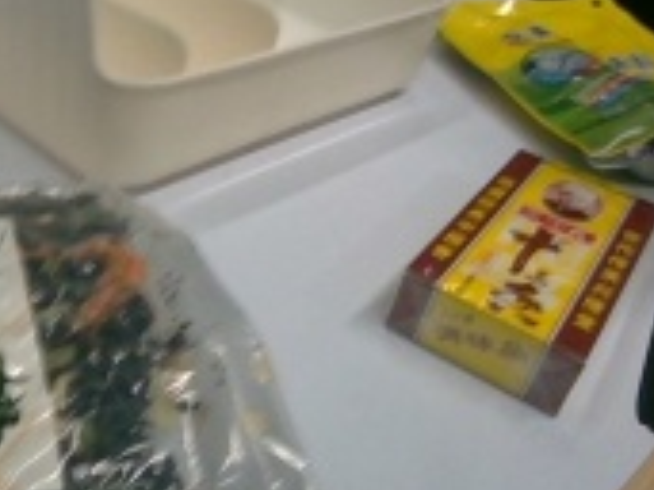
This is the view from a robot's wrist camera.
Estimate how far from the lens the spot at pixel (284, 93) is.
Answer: 0.356 m
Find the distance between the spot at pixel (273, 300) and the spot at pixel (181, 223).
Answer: 0.050 m
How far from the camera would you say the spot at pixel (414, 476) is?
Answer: 0.238 m
